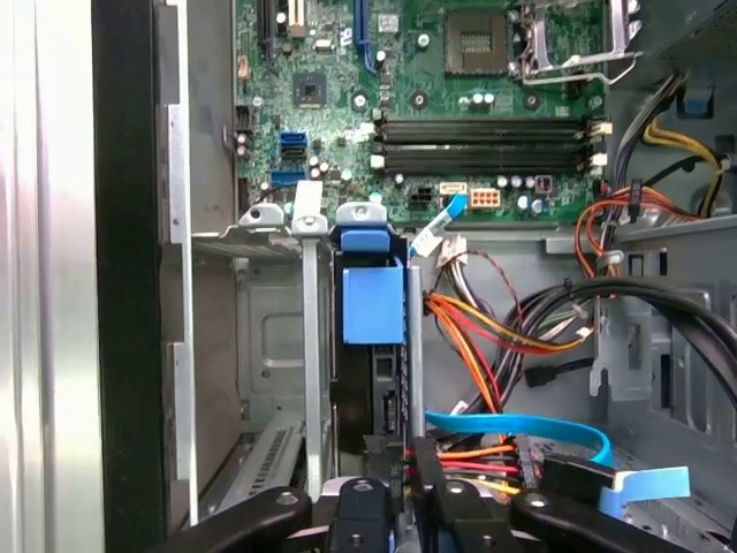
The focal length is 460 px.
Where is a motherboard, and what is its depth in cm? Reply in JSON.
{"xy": [397, 103], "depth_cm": 29.7}
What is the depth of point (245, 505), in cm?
10.1
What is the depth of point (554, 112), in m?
0.300
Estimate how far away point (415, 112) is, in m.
0.297
